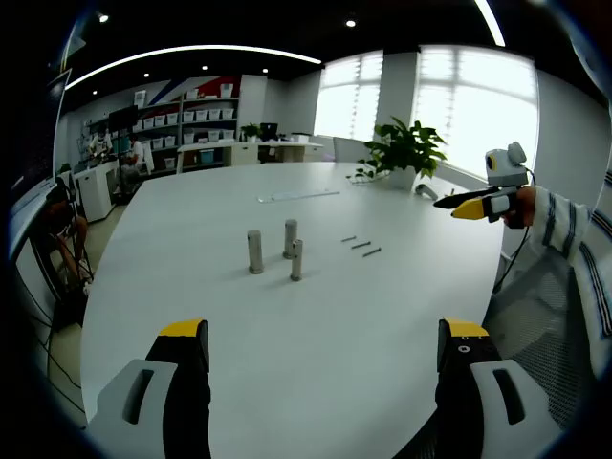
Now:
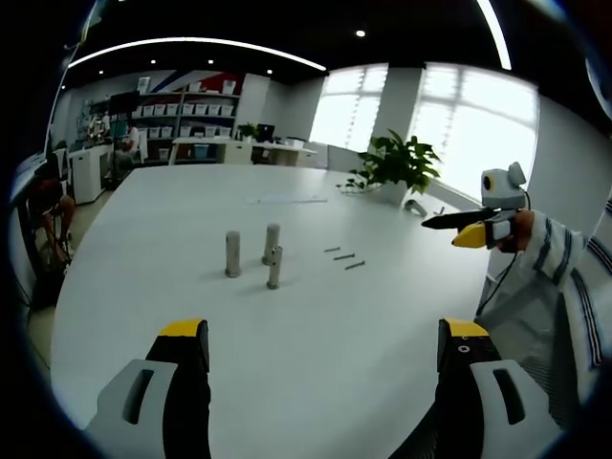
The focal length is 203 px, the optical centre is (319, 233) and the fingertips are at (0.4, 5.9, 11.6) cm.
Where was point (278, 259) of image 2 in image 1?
[299, 252]
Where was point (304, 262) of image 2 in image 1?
[323, 253]
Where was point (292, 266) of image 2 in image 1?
[311, 258]
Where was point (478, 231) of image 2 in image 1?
[475, 206]
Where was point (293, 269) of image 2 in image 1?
[313, 261]
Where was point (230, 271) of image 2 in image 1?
[254, 267]
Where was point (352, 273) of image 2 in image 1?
[370, 259]
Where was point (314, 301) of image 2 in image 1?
[335, 290]
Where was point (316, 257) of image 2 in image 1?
[335, 247]
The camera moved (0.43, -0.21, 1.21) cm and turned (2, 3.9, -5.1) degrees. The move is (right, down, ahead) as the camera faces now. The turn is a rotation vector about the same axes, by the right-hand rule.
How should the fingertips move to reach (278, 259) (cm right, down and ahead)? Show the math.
In image 1: (299, 252)
Lens distortion: small
Without the rotation = (299, 252) rotated by (-2, -3.9, 5.1) degrees = (283, 257)
Disparity in x = 283 - 278 = 5 px, too small to triangulate
Depth by eye ≈ 25.1 cm
Right of the camera ≈ -5.2 cm
Down from the camera ≈ 3.3 cm
From the fingertips = (right, down, depth) - fingertips = (-5.2, 3.3, 25.1) - (0.4, 5.9, 11.6) = (-5.6, -2.6, 13.5) cm
Between the fingers? no
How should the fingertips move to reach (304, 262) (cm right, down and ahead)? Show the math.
In image 1: (323, 253)
Lens distortion: small
Without the rotation = (323, 253) rotated by (-2, -3.9, 5.1) degrees = (307, 260)
Disparity in x = 307 - 304 = 3 px, too small to triangulate
Depth by eye ≈ 34.6 cm
Right of the camera = (x - centre x) × depth / focal length = (304 - 319) × 34.6 / 203 = -2.6 cm
Down from the camera = (y - centre y) × depth / focal length = (262 - 233) × 34.6 / 203 = 4.9 cm
From the fingertips = (right, down, depth) - fingertips = (-2.6, 4.9, 34.6) - (0.4, 5.9, 11.6) = (-3.0, -1.0, 23.0) cm
Between the fingers? no
